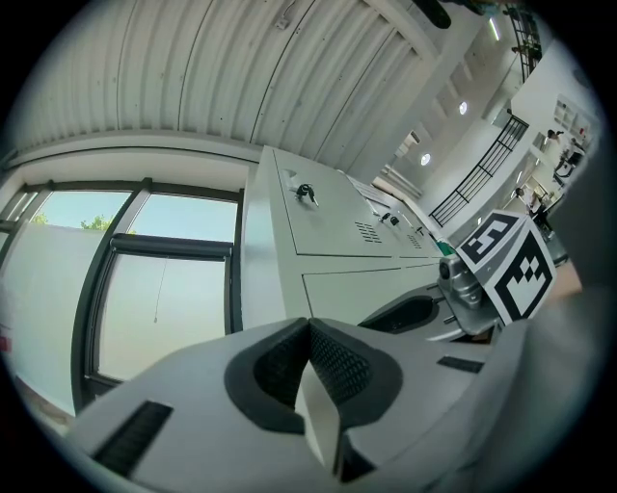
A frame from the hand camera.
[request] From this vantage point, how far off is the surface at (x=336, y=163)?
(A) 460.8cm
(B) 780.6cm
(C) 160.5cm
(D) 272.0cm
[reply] C
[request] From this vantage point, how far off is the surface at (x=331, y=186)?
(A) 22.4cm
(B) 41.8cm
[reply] B
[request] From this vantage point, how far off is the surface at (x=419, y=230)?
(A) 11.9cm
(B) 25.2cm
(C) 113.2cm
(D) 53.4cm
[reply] D
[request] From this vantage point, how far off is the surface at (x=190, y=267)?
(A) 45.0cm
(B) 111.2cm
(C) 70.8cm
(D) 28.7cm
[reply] C
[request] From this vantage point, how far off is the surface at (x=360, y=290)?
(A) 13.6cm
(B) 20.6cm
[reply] B
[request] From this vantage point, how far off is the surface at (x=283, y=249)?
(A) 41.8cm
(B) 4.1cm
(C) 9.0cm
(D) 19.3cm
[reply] D
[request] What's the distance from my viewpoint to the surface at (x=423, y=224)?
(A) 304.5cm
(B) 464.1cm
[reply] B
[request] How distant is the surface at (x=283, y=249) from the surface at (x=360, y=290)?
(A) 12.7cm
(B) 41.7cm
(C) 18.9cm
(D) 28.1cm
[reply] A
